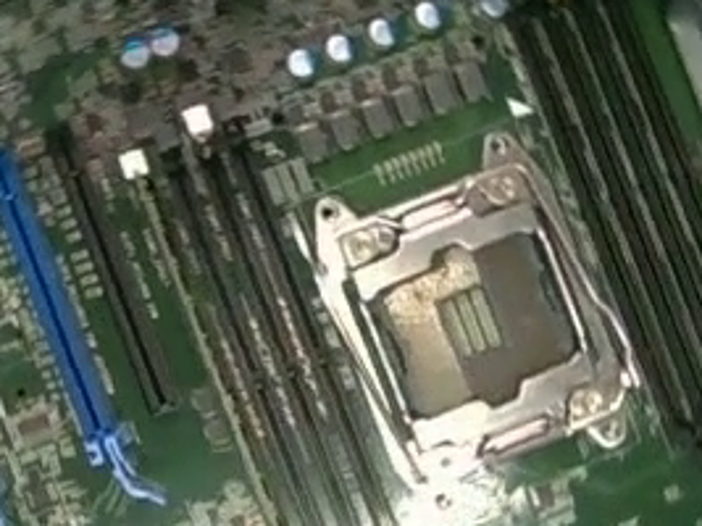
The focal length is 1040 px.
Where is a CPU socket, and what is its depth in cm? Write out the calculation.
Position in the image: (471, 311)
Edges: (361, 370), (584, 269)
Apparent size = √((584 - 361)² + (370 - 269)²) = 245 px
Real size ≈ 7.5 cm
Distance from the camera = focal length · real size / apparent size = 1040 · 7.5 / 245 = 31.8 cm
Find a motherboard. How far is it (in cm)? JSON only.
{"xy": [314, 219], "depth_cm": 31.7}
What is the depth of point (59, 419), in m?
0.313
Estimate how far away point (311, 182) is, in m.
0.318
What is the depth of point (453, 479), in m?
0.313
